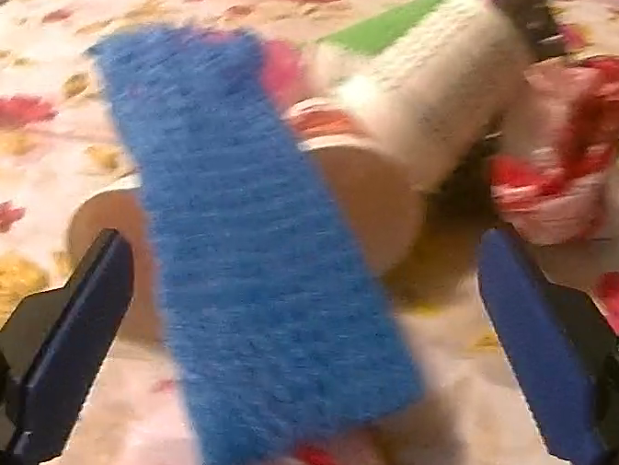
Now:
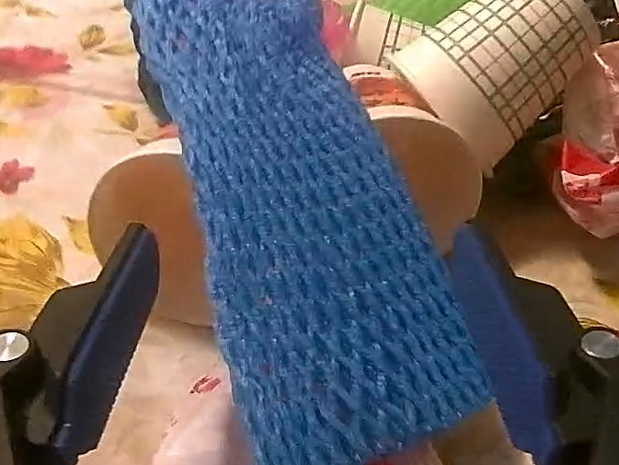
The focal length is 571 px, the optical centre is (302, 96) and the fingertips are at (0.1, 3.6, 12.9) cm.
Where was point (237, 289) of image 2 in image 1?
[183, 300]
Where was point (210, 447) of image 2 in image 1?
[170, 437]
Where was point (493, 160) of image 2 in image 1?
[436, 178]
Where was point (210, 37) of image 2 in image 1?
[161, 85]
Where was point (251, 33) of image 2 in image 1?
[199, 79]
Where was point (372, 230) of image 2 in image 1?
[306, 246]
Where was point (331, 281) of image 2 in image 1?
[266, 291]
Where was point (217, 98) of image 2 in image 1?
[169, 139]
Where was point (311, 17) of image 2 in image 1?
[254, 61]
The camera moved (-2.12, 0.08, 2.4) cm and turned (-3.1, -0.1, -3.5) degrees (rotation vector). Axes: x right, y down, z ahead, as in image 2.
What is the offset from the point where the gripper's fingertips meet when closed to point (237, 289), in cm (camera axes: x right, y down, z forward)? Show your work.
Match in image 1: (183, 300)
Lens distortion: too large to triangulate
Depth ~ 13.3 cm
Right of the camera ~ -1.6 cm
Down from the camera ~ 4.7 cm
From the fingertips = (right, down, depth) - fingertips = (-1.6, 4.7, 13.3) - (0.1, 3.6, 12.9) = (-1.7, 1.1, 0.4) cm
Is that point where the fingertips would close? maybe
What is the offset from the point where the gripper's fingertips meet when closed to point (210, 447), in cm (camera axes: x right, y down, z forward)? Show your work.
Match in image 1: (170, 437)
Lens distortion: significant, but it mostly cancels in the depth
With the camera's turn undone = (170, 437) rotated by (3.1, 0.1, 3.5) degrees = (156, 388)
Shift in y = 388 - 447 = -59 px
Pixels from centre = 388 - 96 = 292 px
Depth = (focal length * move down - pixels from centre * move ahead) / shift = (571 * 0.08 - 292 * 2.4) / (-59) = (45.68 - 700.8) / (-59) = -655.12 / (-59) = 11.1 cm
Right of the camera ~ -2.1 cm
Down from the camera ~ 8.0 cm
From the fingertips = (right, down, depth) - fingertips = (-2.1, 8.0, 11.1) - (0.1, 3.6, 12.9) = (-2.2, 4.4, -1.8) cm
Is that point where the fingertips would close? no
